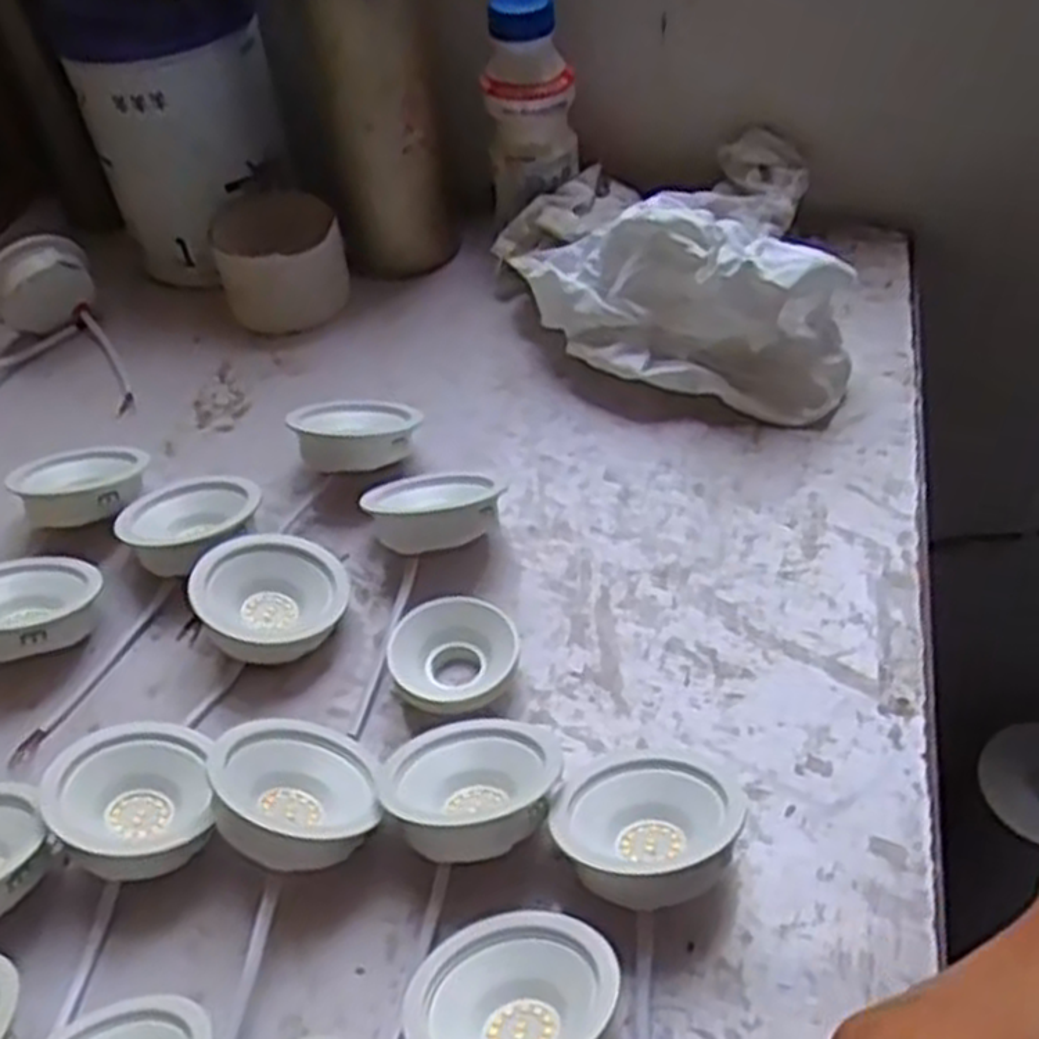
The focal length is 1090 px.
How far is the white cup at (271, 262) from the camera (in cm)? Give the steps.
Opposite edges: (279, 190), (279, 334)
True span: about 9.3 cm
Span in the image = 334 - 190 = 144 px
Distance from the camera = focal length * true span / span in the image = 1090 * 9.3 / 144 = 70.4 cm
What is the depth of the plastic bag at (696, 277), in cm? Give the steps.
Opposite edges: (509, 267), (853, 267)
True span: about 20.6 cm
Span in the image = 853 - 509 = 344 px
Distance from the camera = focal length * true span / span in the image = 1090 * 20.6 / 344 = 65.3 cm
